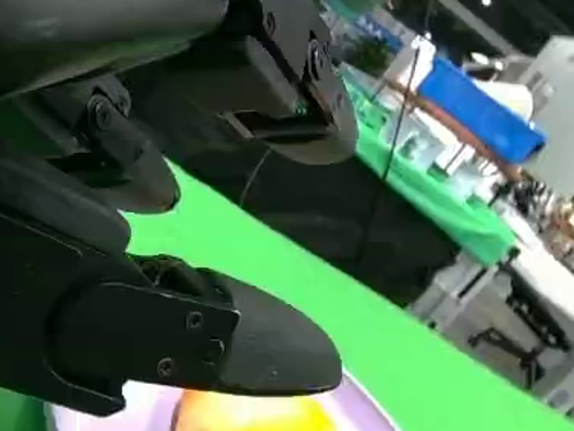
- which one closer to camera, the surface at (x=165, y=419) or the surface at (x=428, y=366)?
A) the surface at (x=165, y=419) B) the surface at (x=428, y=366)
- A)
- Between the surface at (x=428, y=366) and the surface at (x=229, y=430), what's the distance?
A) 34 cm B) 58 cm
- A)
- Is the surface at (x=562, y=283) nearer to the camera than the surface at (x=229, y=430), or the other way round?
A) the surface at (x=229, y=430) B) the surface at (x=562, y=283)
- A)
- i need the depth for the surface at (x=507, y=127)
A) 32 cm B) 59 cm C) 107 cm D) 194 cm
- C)
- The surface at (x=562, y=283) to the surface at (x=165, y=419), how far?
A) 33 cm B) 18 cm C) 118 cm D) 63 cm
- C)
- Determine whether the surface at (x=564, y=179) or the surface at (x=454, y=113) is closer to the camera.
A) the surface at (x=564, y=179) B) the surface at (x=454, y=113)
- B)
